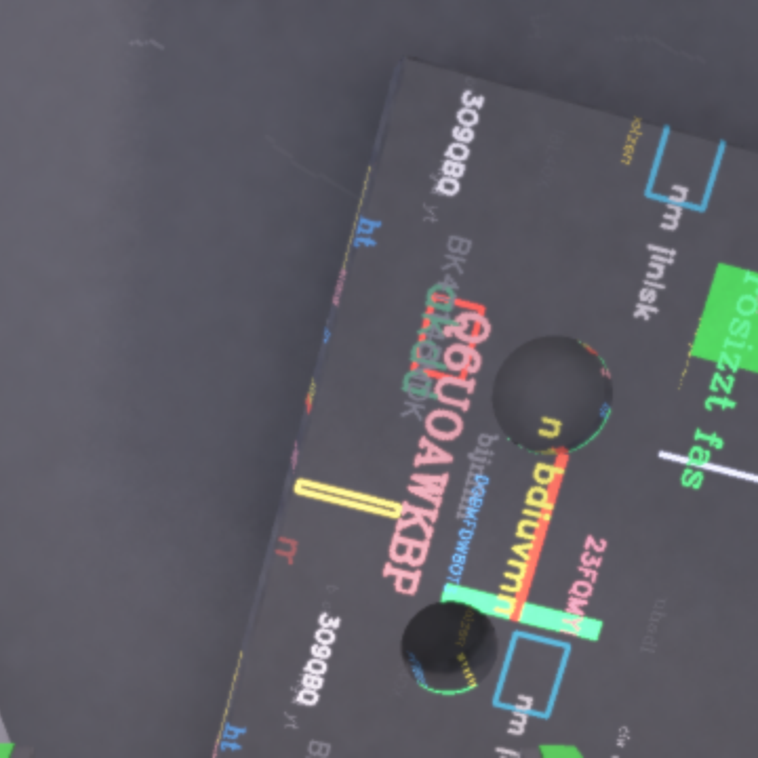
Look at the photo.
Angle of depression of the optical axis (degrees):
81
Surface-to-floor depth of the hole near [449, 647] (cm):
1
